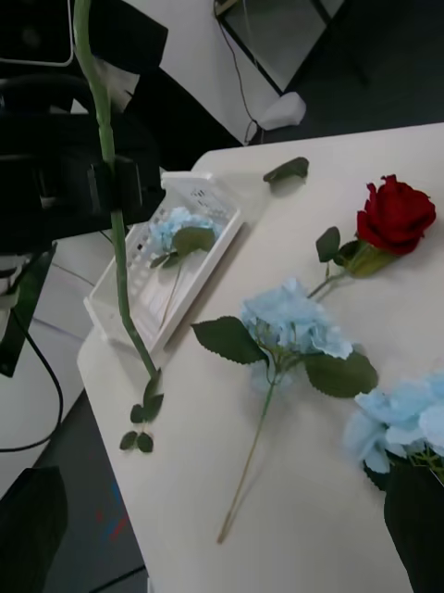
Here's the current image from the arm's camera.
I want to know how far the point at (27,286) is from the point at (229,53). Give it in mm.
1862

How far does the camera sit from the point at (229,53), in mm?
2266

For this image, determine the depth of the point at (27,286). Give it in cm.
175.1

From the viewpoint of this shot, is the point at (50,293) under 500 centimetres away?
Yes

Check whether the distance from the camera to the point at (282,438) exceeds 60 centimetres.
No

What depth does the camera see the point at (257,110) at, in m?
2.514

